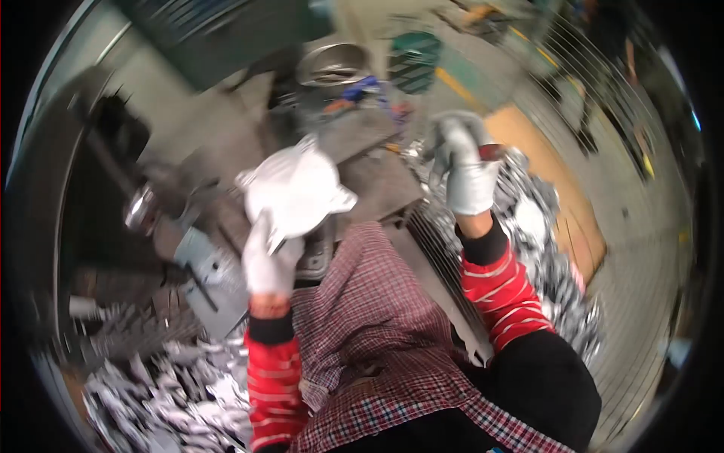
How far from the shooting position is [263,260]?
0.940 ft

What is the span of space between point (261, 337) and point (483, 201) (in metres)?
0.332

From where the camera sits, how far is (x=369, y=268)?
1.765 ft

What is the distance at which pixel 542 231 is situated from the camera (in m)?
0.770

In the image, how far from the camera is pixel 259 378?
27.1 cm

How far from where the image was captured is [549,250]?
0.767 meters

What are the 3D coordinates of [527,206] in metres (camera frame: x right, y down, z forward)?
(0.695, -0.061, 0.766)

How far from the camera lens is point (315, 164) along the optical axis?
1.090ft

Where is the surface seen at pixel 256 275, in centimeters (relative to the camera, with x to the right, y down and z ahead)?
(-13.6, 7.2, 28.2)

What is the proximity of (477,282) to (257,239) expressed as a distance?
31.6 cm

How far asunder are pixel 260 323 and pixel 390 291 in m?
0.309

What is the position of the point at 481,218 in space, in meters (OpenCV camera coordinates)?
(0.146, -0.004, 0.248)

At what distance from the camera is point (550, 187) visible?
2.832 ft

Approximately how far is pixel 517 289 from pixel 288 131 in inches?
18.79

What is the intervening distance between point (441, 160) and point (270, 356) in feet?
1.128

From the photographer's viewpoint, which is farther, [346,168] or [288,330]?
[346,168]

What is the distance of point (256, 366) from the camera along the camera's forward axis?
27.4 centimetres

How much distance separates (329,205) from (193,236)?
387 millimetres

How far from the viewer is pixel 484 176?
0.679 feet
